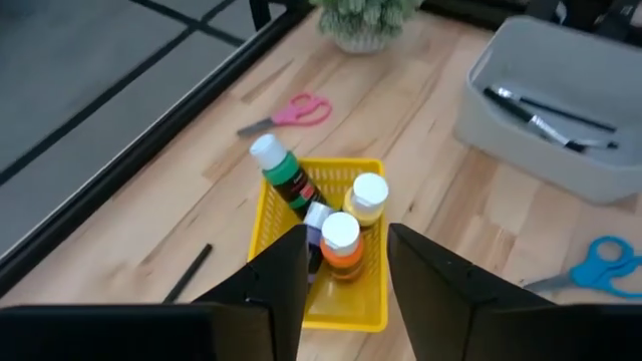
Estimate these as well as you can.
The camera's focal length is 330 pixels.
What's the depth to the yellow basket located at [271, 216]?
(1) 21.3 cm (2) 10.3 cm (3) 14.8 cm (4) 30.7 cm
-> (4) 30.7 cm
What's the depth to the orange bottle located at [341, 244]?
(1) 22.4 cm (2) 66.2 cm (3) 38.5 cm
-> (1) 22.4 cm
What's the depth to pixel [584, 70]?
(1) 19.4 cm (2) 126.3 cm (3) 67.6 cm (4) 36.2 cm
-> (4) 36.2 cm
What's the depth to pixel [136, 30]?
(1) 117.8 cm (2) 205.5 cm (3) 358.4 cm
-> (2) 205.5 cm
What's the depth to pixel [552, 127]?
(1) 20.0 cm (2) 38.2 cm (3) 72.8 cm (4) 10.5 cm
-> (2) 38.2 cm
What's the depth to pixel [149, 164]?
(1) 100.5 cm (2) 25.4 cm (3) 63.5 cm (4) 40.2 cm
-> (4) 40.2 cm
